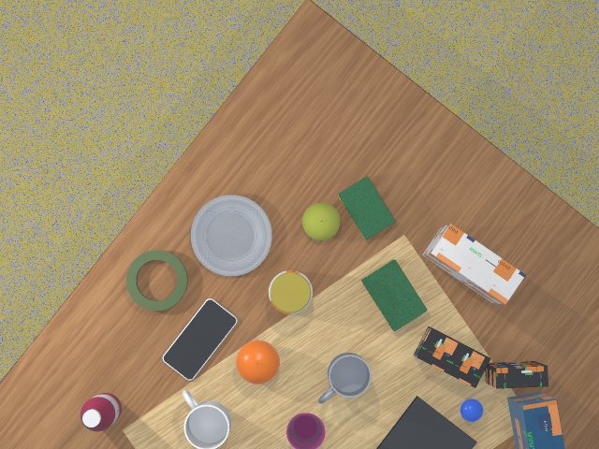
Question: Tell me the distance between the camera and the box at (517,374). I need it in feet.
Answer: 10.1

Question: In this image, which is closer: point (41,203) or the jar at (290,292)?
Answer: jar at (290,292)

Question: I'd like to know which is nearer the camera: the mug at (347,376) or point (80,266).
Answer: mug at (347,376)

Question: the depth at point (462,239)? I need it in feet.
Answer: 10.0

